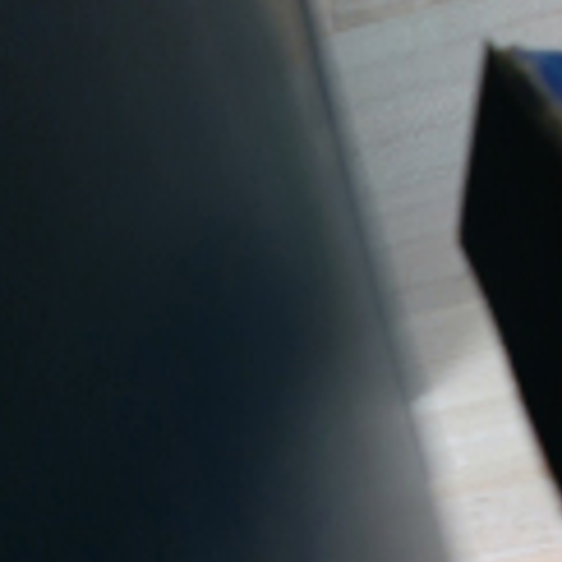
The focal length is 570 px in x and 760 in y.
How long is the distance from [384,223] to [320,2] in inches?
1.96

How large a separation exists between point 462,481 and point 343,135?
11.6cm

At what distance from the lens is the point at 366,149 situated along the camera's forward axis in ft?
0.497

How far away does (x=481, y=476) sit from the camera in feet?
0.691

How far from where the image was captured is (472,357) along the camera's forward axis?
18.5cm

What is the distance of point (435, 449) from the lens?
0.204 metres

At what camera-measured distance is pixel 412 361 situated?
185mm

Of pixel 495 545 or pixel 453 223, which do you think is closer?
pixel 453 223

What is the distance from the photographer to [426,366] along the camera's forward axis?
0.186 meters

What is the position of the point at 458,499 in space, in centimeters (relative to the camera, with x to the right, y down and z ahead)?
(6.7, 6.2, 21.7)

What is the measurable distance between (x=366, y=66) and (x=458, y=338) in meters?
0.075

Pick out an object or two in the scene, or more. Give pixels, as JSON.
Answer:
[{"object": "book", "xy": [145, 283]}]

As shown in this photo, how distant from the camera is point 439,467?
208mm

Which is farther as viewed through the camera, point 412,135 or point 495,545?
point 495,545

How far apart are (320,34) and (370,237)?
0.047m

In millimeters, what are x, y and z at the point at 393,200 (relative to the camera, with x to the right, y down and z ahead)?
(31, -17, 159)

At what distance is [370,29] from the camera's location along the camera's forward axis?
13.8 cm
